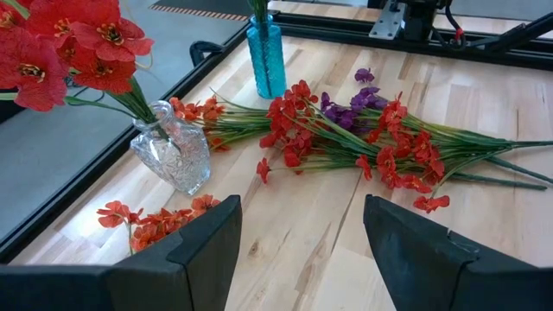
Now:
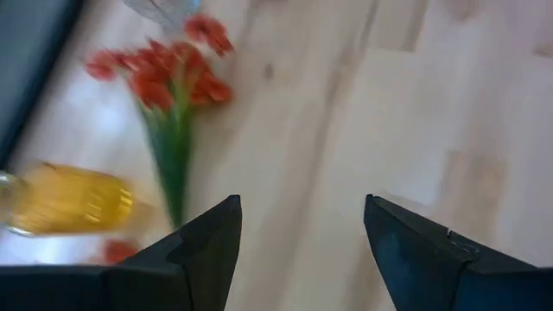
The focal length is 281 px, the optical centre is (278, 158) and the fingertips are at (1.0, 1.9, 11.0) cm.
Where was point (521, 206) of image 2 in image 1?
out of view
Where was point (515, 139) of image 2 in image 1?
out of view
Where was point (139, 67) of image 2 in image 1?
[144, 225]
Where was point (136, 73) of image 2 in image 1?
[140, 230]
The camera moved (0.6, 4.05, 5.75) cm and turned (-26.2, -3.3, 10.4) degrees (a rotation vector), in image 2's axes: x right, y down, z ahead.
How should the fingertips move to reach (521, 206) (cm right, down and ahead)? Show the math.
Same point in image 1: out of view, so can't triangulate
Depth by eye ≈ 20.5 cm
Right of the camera ≈ 18.0 cm
Down from the camera ≈ 3.6 cm
Offset = (right, down, depth) - fingertips = (18.0, 3.6, 20.5) - (1.0, 1.9, 11.0) = (17.0, 1.7, 9.5) cm
Between the fingers? no
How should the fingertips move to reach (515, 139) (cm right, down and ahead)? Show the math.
Same point in image 1: out of view, so can't triangulate
Depth by eye ≈ 21.5 cm
Right of the camera ≈ 18.4 cm
Down from the camera ≈ -1.4 cm
Offset = (right, down, depth) - fingertips = (18.4, -1.4, 21.5) - (1.0, 1.9, 11.0) = (17.4, -3.3, 10.5) cm
Between the fingers? no
